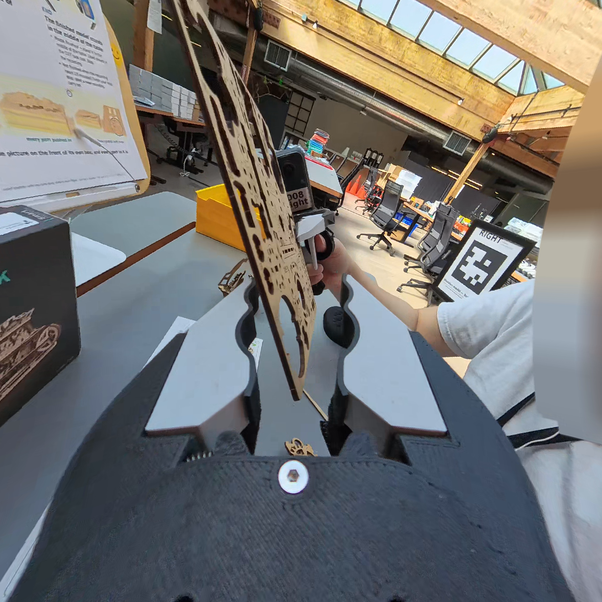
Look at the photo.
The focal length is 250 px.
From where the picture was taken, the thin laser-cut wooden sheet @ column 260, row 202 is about 0.131 metres away.
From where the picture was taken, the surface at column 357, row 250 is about 3.754 metres away.
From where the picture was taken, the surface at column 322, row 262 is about 0.362 metres away.
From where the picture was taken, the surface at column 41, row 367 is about 0.246 metres away.
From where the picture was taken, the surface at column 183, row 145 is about 3.490 metres away.
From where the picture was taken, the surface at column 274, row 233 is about 0.150 metres away.
